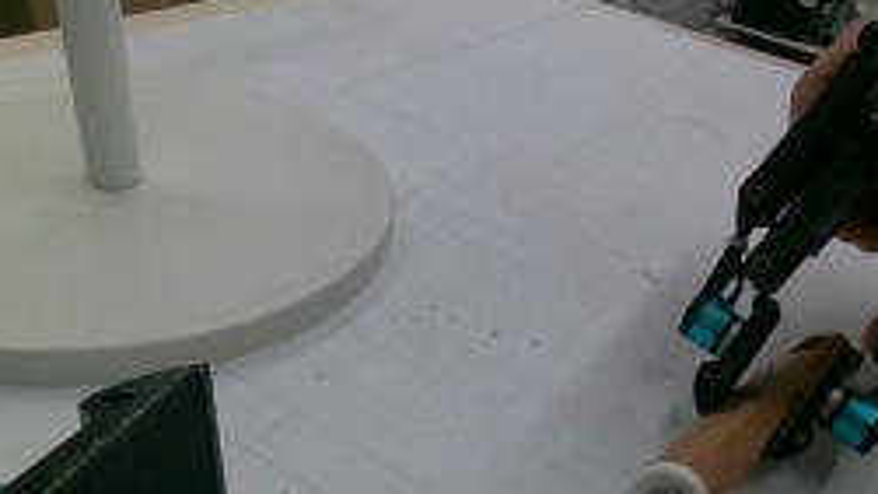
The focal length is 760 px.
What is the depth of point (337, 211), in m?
0.29
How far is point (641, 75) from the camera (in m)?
0.53
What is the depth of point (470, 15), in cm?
57.4
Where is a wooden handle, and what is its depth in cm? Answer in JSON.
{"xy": [718, 450], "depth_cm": 20.6}
